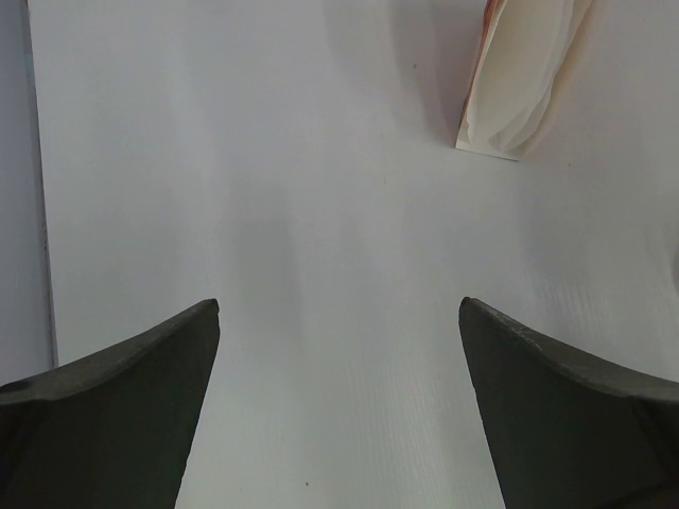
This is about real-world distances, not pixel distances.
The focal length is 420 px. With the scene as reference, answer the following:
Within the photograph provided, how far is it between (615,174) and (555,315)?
122mm

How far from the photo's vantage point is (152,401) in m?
0.097

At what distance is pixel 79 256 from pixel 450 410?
0.332m

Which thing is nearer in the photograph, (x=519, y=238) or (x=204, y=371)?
(x=204, y=371)

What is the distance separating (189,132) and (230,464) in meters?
0.277

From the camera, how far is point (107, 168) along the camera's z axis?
35.9 cm

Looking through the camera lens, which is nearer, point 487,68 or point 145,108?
point 487,68

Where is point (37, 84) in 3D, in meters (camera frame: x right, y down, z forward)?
(-0.278, -0.158, 0.373)

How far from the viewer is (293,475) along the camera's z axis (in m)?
0.318

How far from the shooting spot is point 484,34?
27.7 centimetres

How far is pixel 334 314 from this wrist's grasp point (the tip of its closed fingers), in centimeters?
18.2

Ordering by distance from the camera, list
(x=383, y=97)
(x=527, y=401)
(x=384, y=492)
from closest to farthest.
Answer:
1. (x=527, y=401)
2. (x=384, y=492)
3. (x=383, y=97)

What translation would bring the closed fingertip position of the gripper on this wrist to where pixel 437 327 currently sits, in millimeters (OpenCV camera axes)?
(75, 36, 173)

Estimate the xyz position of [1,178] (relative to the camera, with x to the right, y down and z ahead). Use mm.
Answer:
(-306, -71, 368)

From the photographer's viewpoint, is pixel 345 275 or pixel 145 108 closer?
pixel 345 275

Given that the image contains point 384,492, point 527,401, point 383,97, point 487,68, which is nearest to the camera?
point 527,401

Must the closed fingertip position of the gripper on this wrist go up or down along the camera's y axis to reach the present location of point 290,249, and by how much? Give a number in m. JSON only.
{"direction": "up", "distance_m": 0.024}

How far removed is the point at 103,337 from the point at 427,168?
0.302 meters

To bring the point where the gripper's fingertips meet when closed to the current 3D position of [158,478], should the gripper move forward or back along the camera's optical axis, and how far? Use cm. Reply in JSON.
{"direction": "back", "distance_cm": 4.9}

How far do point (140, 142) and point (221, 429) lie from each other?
0.252 m

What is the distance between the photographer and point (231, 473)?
1.057ft

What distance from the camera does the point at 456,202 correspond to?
0.332 m

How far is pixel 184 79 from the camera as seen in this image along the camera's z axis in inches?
14.27

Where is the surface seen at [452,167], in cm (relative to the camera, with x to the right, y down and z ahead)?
(8.8, -7.3, 33.5)

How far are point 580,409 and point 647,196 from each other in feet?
1.060

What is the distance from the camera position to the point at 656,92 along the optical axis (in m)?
0.328

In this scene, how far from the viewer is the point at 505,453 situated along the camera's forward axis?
10.8 cm
